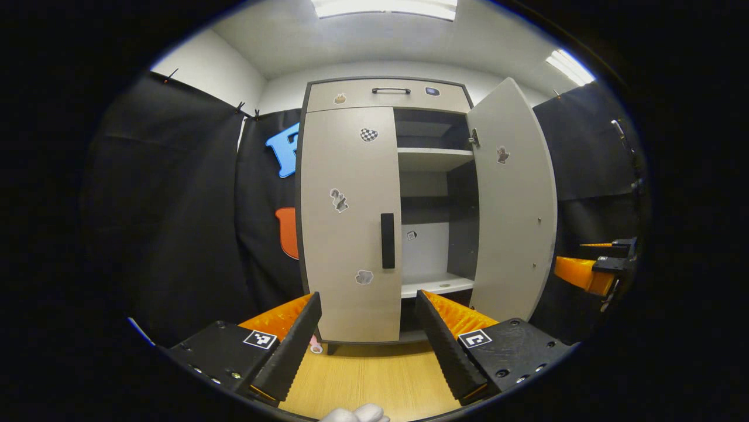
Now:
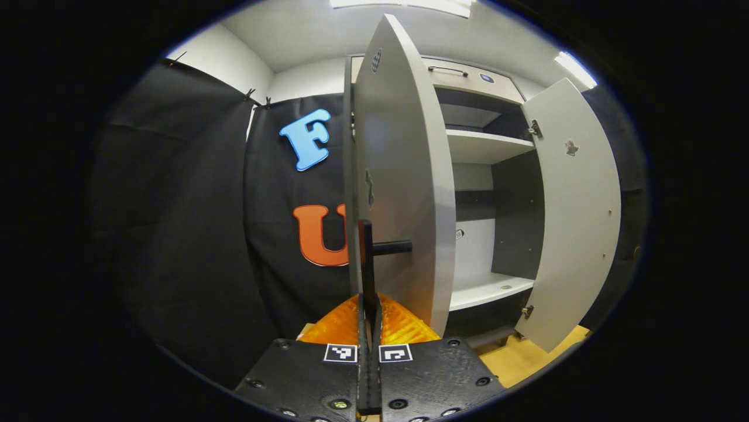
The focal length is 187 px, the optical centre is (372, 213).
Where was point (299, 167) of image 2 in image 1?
[281, 175]
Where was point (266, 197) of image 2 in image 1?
[254, 200]
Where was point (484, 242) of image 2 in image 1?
[438, 244]
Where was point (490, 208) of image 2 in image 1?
[445, 213]
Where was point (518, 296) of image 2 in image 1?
[460, 295]
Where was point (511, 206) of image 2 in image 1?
[461, 211]
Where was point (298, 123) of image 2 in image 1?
[281, 135]
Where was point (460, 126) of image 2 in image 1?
[417, 139]
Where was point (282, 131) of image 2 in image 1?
[267, 142]
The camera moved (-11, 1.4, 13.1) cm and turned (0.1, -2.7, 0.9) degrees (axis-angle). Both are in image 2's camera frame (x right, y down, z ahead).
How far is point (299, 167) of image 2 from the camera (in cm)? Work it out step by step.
Same point in image 1: (281, 175)
Lens distortion: too large to triangulate
Depth ≈ 76.9 cm
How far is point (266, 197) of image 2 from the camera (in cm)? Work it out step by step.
Same point in image 1: (254, 200)
Lens distortion: too large to triangulate
Depth ≈ 75.0 cm
